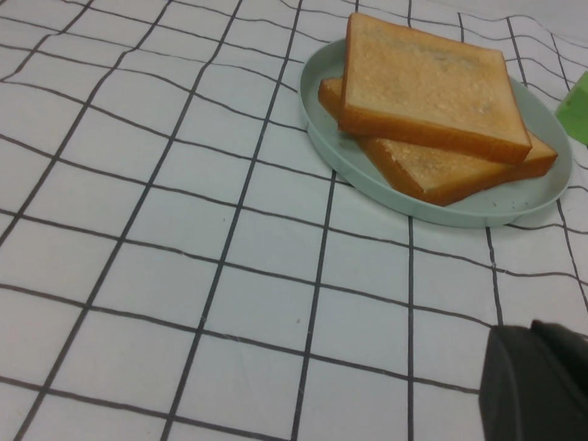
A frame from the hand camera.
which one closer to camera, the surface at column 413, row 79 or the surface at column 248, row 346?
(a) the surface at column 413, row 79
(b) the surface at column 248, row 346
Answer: b
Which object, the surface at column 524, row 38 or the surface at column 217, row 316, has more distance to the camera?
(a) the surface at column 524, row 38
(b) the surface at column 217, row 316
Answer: a
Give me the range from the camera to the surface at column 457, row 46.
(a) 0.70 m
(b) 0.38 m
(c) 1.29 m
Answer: b
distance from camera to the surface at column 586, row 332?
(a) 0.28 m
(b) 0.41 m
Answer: a
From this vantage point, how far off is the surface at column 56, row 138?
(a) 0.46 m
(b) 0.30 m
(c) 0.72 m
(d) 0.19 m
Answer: b
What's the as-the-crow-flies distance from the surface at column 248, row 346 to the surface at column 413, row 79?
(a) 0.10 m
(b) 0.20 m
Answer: b
